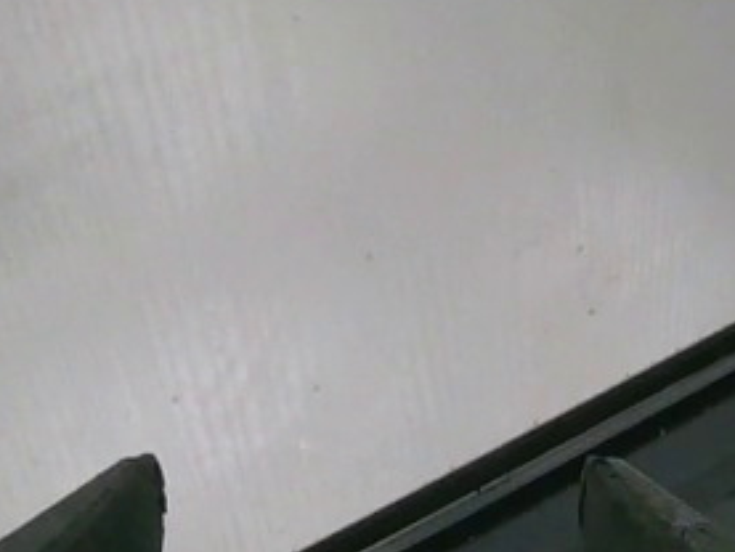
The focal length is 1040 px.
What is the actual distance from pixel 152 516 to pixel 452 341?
207mm

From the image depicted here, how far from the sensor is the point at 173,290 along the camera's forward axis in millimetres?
275

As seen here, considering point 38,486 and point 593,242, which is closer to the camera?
point 38,486

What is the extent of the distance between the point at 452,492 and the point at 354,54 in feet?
0.570

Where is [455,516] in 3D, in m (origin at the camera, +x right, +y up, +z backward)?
(0.033, -0.090, -0.383)

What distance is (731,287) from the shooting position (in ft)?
1.332

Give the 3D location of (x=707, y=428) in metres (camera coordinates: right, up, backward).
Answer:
(0.145, -0.065, -0.440)

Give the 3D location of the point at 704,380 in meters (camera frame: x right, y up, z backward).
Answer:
(0.140, -0.044, -0.429)

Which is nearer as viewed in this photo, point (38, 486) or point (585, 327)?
point (38, 486)

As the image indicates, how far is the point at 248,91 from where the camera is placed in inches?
10.26

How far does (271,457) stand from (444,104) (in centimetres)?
11.8

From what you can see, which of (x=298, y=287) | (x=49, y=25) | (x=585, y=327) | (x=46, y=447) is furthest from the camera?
(x=585, y=327)

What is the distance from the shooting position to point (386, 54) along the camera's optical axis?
0.908 feet

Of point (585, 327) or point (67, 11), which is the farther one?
point (585, 327)

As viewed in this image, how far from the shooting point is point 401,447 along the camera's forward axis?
34.9 centimetres

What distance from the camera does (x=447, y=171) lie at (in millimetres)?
305

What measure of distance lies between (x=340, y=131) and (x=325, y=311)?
5.5 cm

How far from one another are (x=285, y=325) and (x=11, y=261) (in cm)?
8.1

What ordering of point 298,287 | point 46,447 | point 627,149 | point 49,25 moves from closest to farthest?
point 49,25, point 46,447, point 298,287, point 627,149

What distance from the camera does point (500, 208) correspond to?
32.3cm

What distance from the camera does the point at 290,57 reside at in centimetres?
26.3

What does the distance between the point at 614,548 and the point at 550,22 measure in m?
0.203

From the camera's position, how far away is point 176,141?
0.257m
